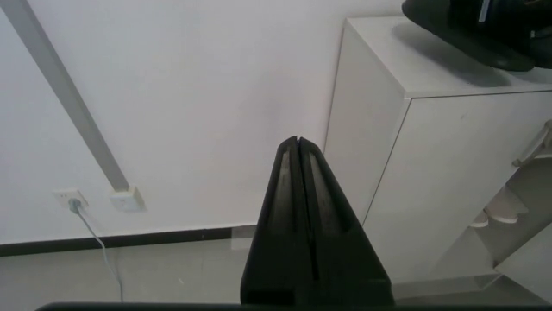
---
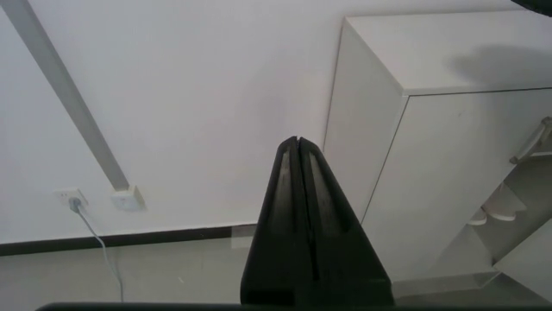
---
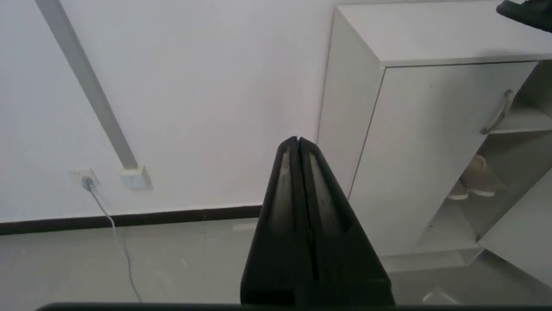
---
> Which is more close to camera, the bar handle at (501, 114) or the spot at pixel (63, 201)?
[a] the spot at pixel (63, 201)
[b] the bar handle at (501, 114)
b
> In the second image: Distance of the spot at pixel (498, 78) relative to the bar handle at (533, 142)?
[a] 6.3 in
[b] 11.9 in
a
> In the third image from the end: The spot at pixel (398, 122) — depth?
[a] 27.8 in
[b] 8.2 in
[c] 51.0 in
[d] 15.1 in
d
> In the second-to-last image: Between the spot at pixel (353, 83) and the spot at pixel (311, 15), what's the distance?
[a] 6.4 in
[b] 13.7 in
a
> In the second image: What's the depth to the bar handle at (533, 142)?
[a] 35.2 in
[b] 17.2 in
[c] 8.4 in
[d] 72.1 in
b
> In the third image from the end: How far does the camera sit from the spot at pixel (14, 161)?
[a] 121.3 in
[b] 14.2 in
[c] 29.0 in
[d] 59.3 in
c
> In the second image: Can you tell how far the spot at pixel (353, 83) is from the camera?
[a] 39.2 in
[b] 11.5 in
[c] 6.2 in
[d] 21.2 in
d
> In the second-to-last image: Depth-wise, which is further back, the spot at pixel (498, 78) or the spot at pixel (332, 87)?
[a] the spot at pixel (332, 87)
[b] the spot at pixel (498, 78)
a
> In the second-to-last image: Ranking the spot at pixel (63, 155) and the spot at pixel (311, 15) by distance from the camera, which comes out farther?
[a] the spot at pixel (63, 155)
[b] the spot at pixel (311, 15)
a
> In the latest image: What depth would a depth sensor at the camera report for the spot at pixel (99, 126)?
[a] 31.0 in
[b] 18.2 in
a
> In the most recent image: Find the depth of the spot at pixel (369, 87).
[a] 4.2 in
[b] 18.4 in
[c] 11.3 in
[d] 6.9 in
b
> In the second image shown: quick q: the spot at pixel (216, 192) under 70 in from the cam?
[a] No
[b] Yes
b
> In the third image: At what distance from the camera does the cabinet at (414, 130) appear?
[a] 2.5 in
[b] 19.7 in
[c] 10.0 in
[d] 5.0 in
b
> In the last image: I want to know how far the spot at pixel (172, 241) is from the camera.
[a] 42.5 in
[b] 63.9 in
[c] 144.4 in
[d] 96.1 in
a
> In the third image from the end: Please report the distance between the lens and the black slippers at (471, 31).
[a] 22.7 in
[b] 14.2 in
b
